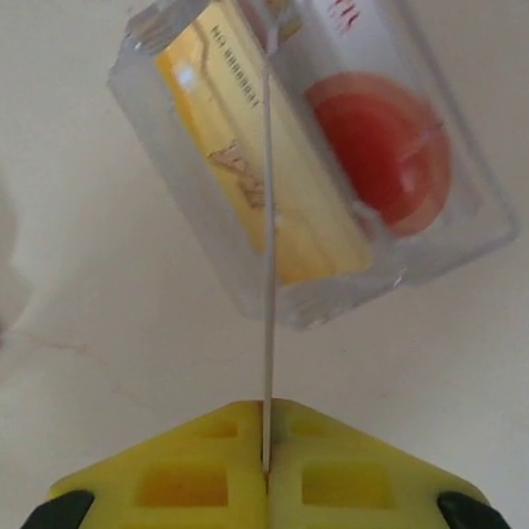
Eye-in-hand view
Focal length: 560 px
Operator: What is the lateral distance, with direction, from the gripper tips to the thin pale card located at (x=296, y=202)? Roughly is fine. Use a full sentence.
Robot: The off-center distance of the thin pale card located at (x=296, y=202) from the gripper centerline is 9 mm to the right.
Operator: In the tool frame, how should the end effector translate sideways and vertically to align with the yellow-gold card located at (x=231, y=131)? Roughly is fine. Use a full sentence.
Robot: The gripper should go 10 mm to the left and 23 mm up.
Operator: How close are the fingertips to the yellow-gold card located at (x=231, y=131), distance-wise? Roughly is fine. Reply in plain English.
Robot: Straight-line range from the fingertips to the yellow-gold card located at (x=231, y=131): 98 mm.
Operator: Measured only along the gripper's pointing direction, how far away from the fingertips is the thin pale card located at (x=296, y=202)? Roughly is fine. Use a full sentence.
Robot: Only counting the approach direction, the thin pale card located at (x=296, y=202) is forward of the fingertip plane by 81 mm.
